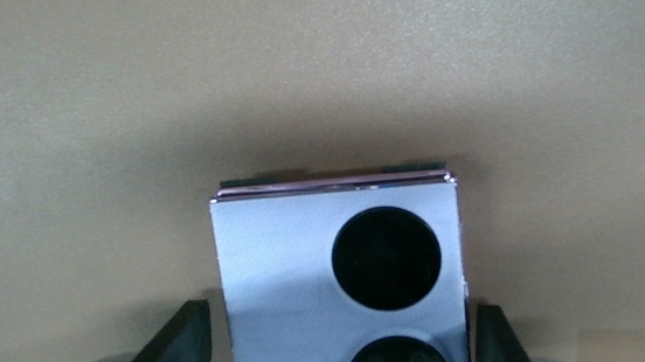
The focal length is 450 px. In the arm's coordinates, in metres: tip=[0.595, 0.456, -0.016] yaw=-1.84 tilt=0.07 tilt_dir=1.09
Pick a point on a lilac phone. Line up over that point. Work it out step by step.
Lilac phone: at (346, 305)
Where the gripper would land: (347, 312)
Offset right in the picture ≈ 0.003 m
Offset up in the picture ≈ 0.014 m
Picture right, in the arm's axes = (cos(yaw), sin(yaw)) = (cos(-1.84), sin(-1.84)) = (-0.266, -0.964)
Picture up, in the arm's axes = (-sin(yaw), cos(yaw)) = (0.964, -0.266)
Move = offset right × picture right + offset up × picture up = 0.003 × (-0.266, -0.964) + 0.014 × (0.964, -0.266) = (0.013, -0.007) m
New position = tip + move = (0.595, 0.456) + (0.013, -0.007) = (0.608, 0.449) m
Distance to move = √(0.013² + (-0.007)²) = 0.015 m
Lined up before the move (within 0.02 m)? 0.015 < 0.02, so yes
